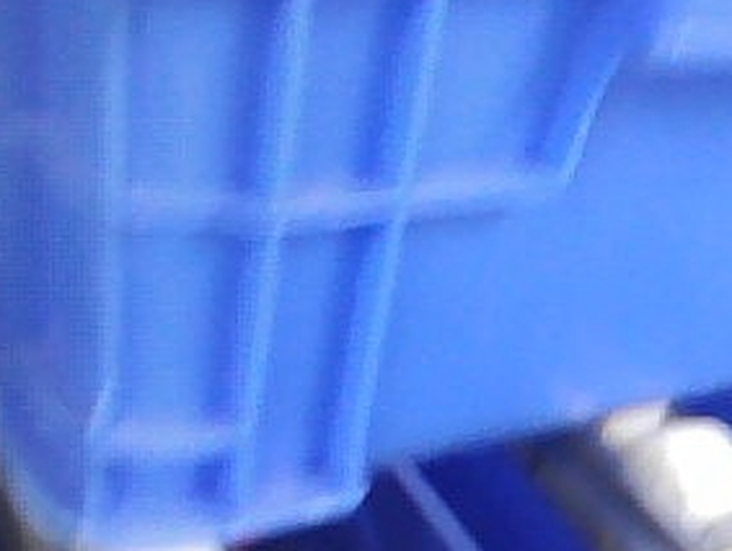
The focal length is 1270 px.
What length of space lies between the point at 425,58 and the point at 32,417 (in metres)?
0.12

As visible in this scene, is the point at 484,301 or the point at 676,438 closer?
the point at 484,301

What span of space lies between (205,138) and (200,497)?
0.09 meters

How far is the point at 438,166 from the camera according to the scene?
0.26m

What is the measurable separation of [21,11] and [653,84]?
130 mm

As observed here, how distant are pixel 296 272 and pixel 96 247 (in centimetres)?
4.1

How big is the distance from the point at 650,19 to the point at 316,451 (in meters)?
0.12

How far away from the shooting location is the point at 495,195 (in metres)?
0.27

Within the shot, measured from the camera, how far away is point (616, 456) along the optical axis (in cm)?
36.0

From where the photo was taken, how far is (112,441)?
261 mm

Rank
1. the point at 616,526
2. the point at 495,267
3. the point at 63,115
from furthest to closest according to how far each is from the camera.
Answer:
the point at 616,526
the point at 495,267
the point at 63,115

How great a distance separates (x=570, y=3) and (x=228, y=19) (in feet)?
0.23

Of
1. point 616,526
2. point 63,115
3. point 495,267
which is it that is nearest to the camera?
point 63,115

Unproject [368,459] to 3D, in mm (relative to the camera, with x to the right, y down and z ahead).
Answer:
(0, 43, 306)

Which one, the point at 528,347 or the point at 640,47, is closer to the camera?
the point at 640,47

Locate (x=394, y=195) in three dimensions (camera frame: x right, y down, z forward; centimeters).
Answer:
(0.5, -1.6, 25.6)

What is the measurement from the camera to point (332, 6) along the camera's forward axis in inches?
8.97

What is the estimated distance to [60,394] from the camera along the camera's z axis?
27.0 centimetres

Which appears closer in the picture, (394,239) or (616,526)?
(394,239)

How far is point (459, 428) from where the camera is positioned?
31.6cm

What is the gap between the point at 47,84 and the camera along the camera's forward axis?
0.800ft

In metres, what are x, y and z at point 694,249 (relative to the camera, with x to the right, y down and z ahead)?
(0.082, -0.007, 0.322)

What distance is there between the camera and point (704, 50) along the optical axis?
0.833ft
